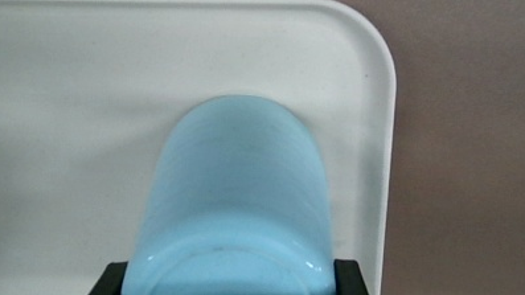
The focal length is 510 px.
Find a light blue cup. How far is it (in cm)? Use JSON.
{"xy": [232, 278], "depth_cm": 12.8}
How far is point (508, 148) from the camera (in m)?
0.21
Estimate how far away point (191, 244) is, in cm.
12.7
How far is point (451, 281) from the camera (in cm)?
22.3
